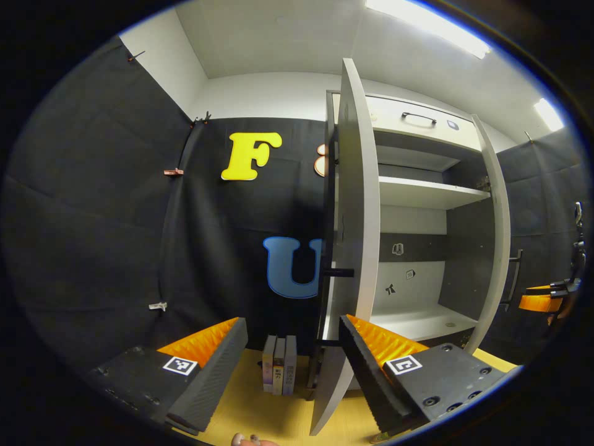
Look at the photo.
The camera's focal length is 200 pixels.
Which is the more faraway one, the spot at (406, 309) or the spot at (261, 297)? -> The spot at (261, 297).
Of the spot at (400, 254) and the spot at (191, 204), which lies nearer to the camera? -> The spot at (400, 254).
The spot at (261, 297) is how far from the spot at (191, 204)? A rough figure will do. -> 57 cm.
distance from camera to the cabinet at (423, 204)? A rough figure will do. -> 62 cm.
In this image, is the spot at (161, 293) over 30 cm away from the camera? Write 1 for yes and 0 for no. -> 1
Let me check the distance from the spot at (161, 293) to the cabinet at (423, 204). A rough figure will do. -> 110 cm.
